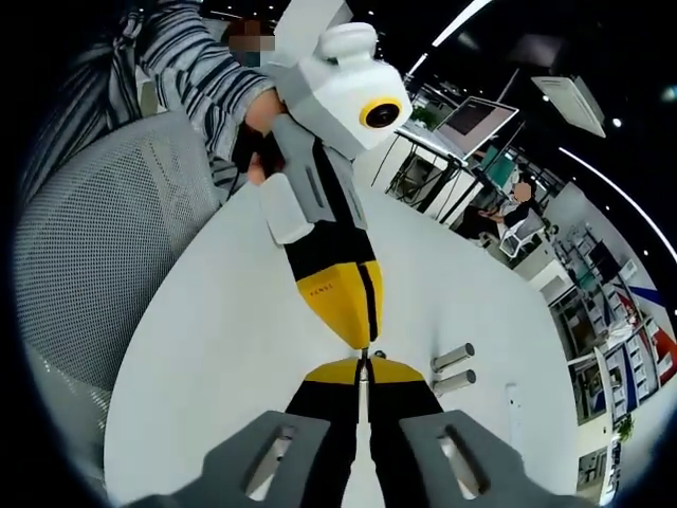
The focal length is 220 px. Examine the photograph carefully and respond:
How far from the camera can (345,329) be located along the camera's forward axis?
4.29 inches

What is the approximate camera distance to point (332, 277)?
0.102m

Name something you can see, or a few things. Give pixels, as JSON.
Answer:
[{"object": "thin cotter pin", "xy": [364, 373]}]

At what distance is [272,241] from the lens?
0.297 m

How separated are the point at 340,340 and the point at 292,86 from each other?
0.246 m

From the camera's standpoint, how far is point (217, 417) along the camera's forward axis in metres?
0.135

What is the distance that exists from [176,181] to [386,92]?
0.261m

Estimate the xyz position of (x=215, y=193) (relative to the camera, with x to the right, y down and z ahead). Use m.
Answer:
(-0.213, -0.103, 0.292)

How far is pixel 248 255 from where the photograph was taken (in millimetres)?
265

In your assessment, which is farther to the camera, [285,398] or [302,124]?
[285,398]

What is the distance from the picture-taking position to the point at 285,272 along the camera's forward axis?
275 mm

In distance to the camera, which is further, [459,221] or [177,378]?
[459,221]

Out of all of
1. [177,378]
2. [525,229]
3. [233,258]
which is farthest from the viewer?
[525,229]

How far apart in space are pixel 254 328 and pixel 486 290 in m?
0.517

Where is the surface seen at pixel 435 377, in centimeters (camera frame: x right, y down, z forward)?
(11.6, 16.4, 26.6)

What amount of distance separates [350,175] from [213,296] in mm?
190

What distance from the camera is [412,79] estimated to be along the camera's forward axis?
3293mm

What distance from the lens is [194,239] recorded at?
23.8cm
